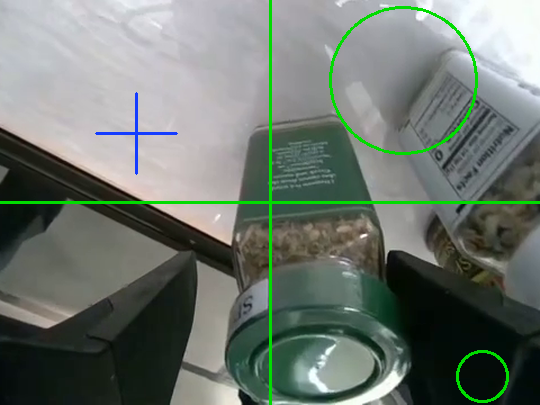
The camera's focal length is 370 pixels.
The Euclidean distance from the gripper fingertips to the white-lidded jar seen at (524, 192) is 6.0 cm.
